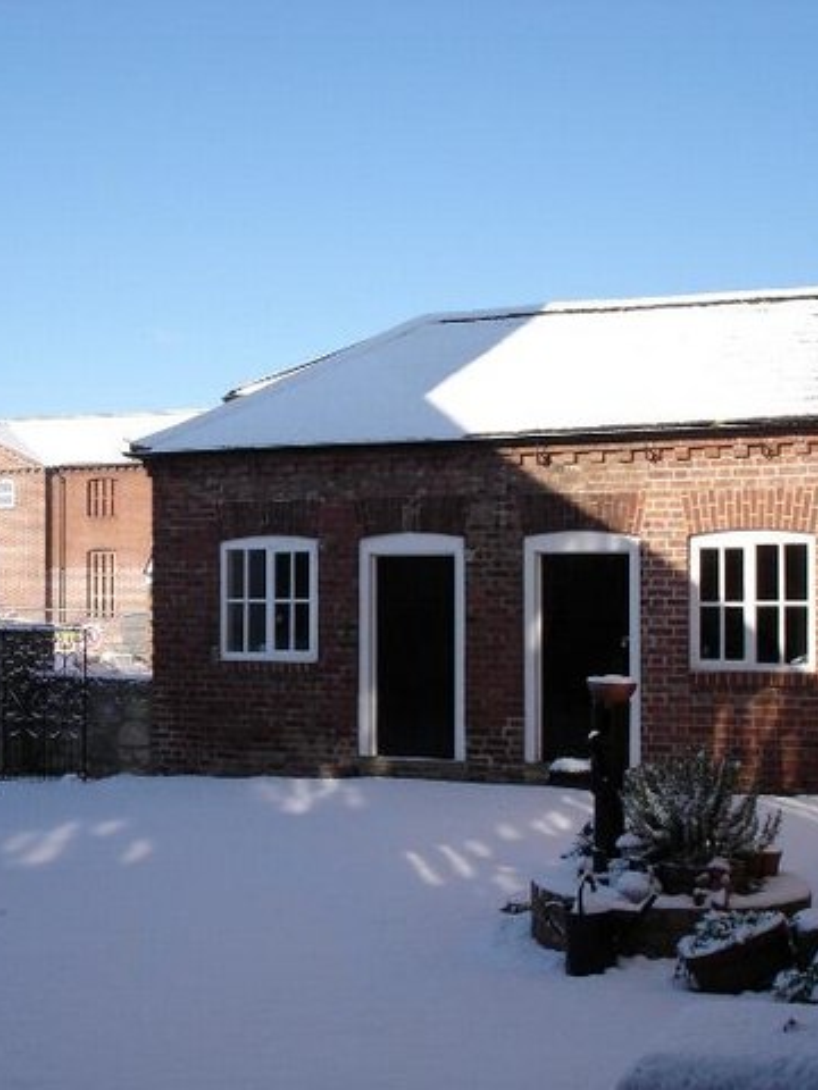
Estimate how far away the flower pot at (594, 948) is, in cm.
690.2
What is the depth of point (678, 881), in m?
7.37
